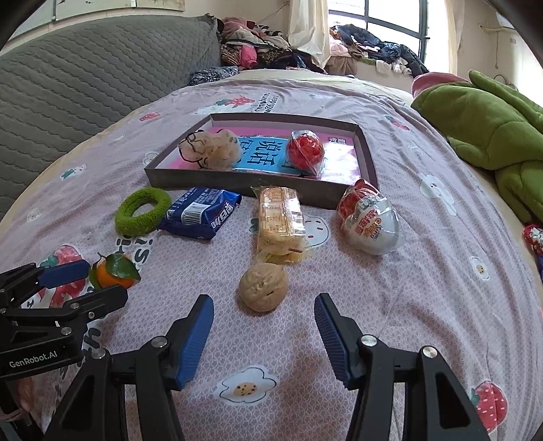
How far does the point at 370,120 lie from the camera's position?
1.526 feet

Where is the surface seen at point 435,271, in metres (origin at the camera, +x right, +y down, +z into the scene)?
(0.157, 0.044, 0.162)

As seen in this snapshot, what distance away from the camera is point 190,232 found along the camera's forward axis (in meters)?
0.195

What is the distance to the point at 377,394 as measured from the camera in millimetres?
44

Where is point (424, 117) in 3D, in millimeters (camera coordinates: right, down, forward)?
(521, -367, 553)

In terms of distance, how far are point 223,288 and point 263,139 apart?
0.284 metres

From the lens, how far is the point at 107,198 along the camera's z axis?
0.254 meters

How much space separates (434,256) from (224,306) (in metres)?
0.203

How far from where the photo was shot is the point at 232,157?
267 millimetres

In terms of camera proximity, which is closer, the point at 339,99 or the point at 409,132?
the point at 409,132

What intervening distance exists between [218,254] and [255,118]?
323mm

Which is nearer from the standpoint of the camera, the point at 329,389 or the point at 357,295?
the point at 329,389

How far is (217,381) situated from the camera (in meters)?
0.102

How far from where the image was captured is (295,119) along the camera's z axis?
15.32 inches

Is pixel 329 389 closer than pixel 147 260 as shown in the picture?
Yes

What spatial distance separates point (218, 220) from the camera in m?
0.204

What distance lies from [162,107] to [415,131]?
75.8 centimetres
